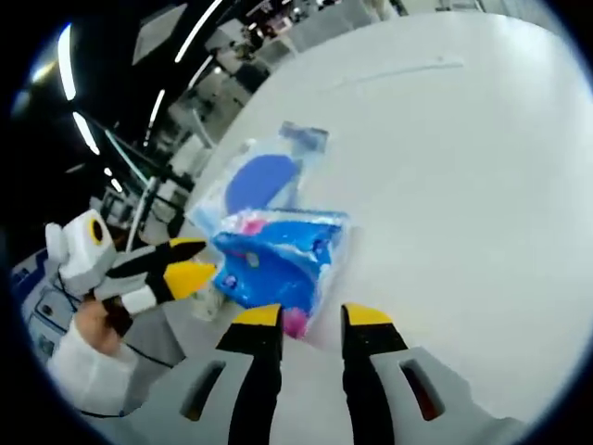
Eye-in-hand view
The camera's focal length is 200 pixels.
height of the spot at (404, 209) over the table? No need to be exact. 0 cm.
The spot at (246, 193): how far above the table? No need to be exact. 3 cm.
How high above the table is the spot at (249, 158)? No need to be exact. 5 cm.
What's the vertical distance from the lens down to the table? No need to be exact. 15 cm.
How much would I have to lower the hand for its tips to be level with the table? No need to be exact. 3 cm.
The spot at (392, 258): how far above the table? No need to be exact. 0 cm.
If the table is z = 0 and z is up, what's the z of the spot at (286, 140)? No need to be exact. 2 cm.
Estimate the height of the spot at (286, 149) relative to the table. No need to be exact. 2 cm.
